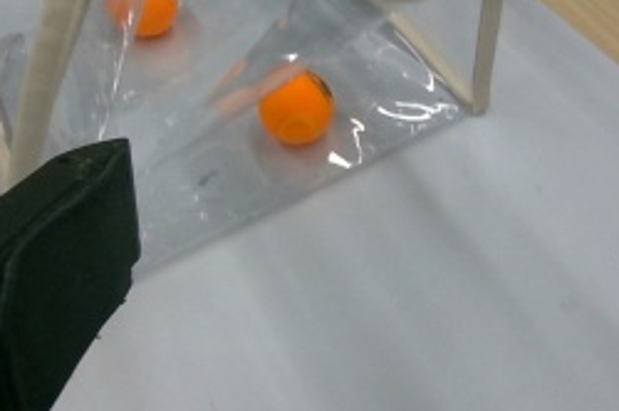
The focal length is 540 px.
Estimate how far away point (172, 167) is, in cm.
28.8
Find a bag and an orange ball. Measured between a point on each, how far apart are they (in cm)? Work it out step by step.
Bag: pixel (385, 73), depth ~ 33.4 cm
Orange ball: pixel (298, 107), depth ~ 27.2 cm
Difference across the image ~ 5.5 cm
Depth difference = 33.4 - 27.2 = 6.2 cm
Straight-line distance = sqrt(difference across the image**2 + depth difference**2) = sqrt(5.5**2 + 6.2**2) = 8.3 cm
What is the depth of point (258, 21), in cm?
36.2
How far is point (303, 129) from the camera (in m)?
0.278
